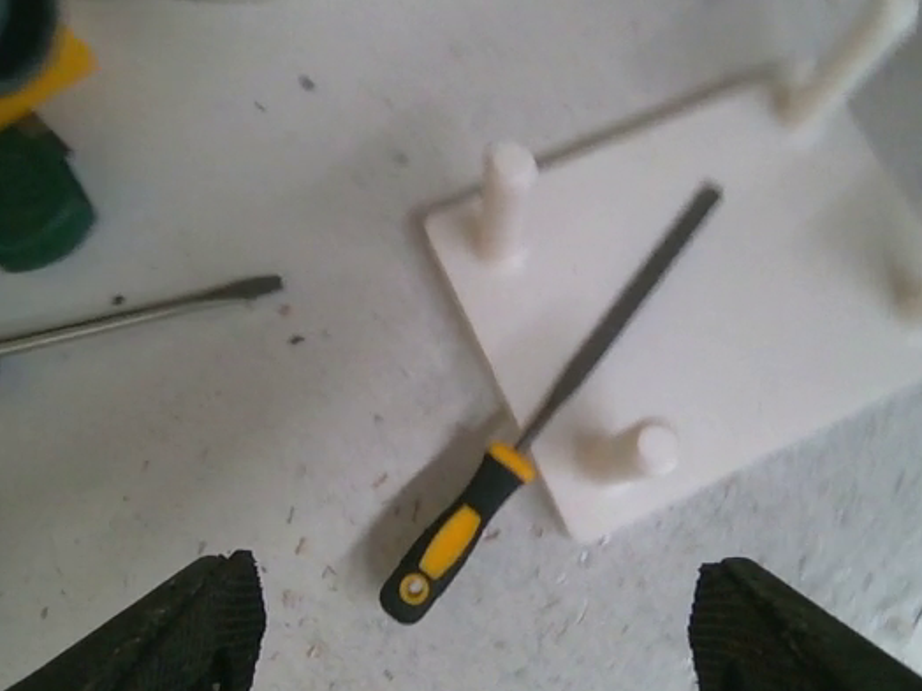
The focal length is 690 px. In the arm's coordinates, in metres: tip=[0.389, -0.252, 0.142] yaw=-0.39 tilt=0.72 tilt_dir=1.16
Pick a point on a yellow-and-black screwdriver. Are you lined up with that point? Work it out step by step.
Yellow-and-black screwdriver: at (439, 554)
Spot straight below the gripper: (480, 568)
Error right in the image ≈ -0.012 m
Error up in the image ≈ 0.005 m
Image right, in the arm's axes = (cos(yaw), sin(yaw)) = (cos(-0.39), sin(-0.39)) = (0.925, -0.380)
Image up, in the arm's axes = (-sin(yaw), cos(yaw)) = (0.380, 0.925)
Move = error right × image right + error up × image up = -0.012 × (0.925, -0.380) + 0.005 × (0.380, 0.925) = (-0.009, 0.009) m
Target = tip + move = (0.389, -0.252) + (-0.009, 0.009) = (0.380, -0.243) m
Length of the move = √((-0.009)² + 0.009²) = 0.013 m
Lined up (within 0.02 m)? 0.013 < 0.02, so yes
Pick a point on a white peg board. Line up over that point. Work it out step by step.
White peg board: at (768, 338)
Spot straight below the gripper: (480, 568)
Error right in the image ≈ 0.097 m
Error up in the image ≈ 0.074 m
Image right, in the arm's axes = (cos(yaw), sin(yaw)) = (cos(-0.39), sin(-0.39)) = (0.925, -0.380)
Image up, in the arm's axes = (-sin(yaw), cos(yaw)) = (0.380, 0.925)
Move = error right × image right + error up × image up = 0.097 × (0.925, -0.380) + 0.074 × (0.380, 0.925) = (0.118, 0.032) m
Target = tip + move = (0.389, -0.252) + (0.118, 0.032) = (0.507, -0.220) m
Length of the move = √(0.118² + 0.032²) = 0.122 m
Lined up already (within 0.02 m)? 0.122 ≥ 0.02, so no
